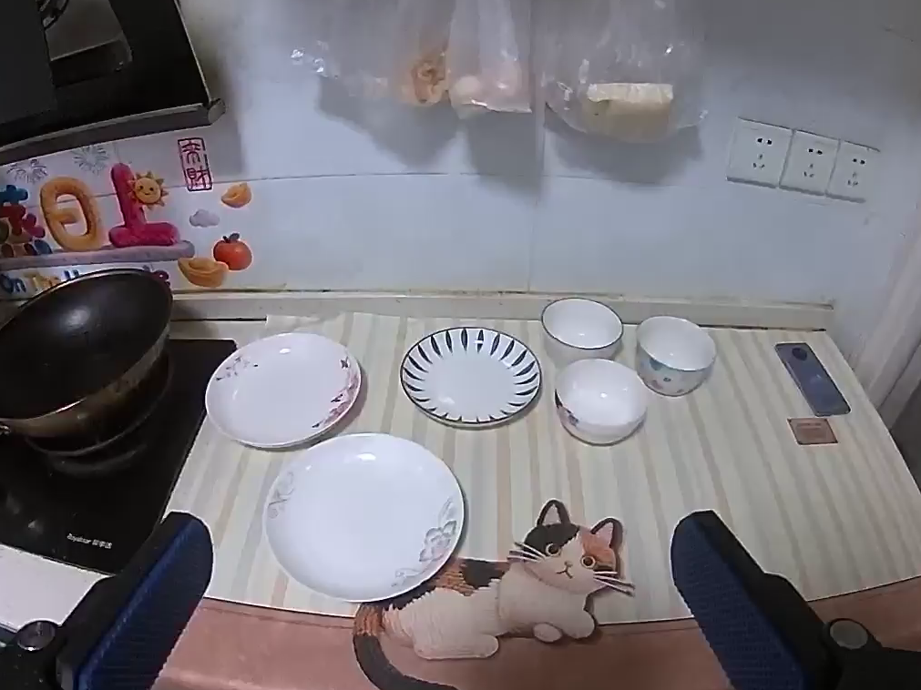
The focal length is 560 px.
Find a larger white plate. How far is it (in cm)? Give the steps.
Position in the image: (363, 515)
Endpoints: (270, 547), (458, 485)
Apparent size = √((458 - 270)² + (547 - 485)²) = 198 px
Actual size ≈ 20.3 cm
Distance from the camera = focal length · actual size / apparent size = 560 · 20.3 / 198 = 57.4 cm
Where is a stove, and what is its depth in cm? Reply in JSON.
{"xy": [84, 507], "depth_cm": 53.5}
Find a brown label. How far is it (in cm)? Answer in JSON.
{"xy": [808, 430], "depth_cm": 62.6}
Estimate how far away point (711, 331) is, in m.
0.78
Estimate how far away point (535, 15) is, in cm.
50.8
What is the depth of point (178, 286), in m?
0.78
